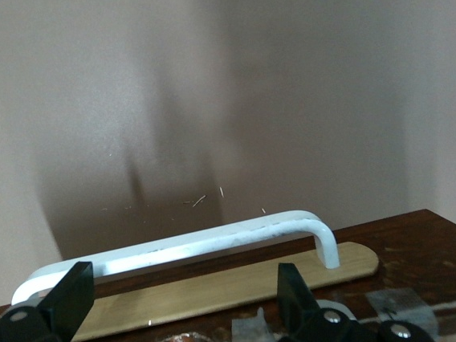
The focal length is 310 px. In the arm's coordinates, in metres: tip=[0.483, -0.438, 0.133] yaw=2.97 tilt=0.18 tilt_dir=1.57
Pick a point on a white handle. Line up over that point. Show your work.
White handle: pixel (226, 237)
Spot straight below the gripper: (189, 178)
Gap right in the image ≈ 0.022 m
Gap up in the image ≈ 0.020 m (as if seen from straight overhead; perspective puts the point's pixel below the landing spot)
Image right, in the arm's axes = (cos(yaw), sin(yaw)) = (cos(2.97), sin(2.97)) = (-0.985, 0.171)
Image up, in the arm's axes = (-sin(yaw), cos(yaw)) = (-0.171, -0.985)
Move = gap right · image right + gap up · image up = 0.022 · (-0.985, 0.171) + 0.020 · (-0.171, -0.985) = (-0.025, -0.016) m
Target = tip + move = (0.483, -0.438) + (-0.025, -0.016) = (0.458, -0.454) m
Length of the move = √((-0.025)² + (-0.016)²) = 0.030 m
Already lined up (within 0.02 m)? 0.030 ≥ 0.02, so no
